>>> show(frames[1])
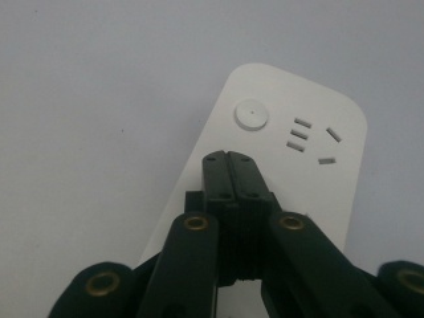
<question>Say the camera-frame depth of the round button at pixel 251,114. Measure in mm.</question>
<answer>Approx. 124 mm.</answer>
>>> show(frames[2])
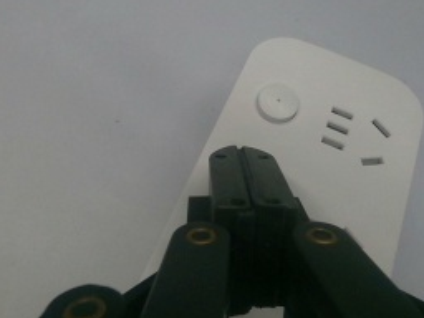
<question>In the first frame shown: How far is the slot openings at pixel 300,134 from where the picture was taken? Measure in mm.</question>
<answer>Approx. 124 mm.</answer>
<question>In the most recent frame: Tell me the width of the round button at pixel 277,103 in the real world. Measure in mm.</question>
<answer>Approx. 15 mm.</answer>
